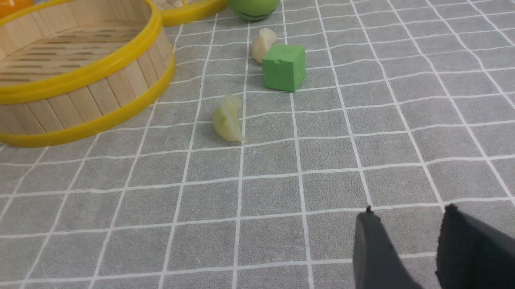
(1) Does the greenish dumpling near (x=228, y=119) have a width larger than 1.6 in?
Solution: Nope.
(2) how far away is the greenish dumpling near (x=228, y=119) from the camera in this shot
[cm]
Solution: 32.9 cm.
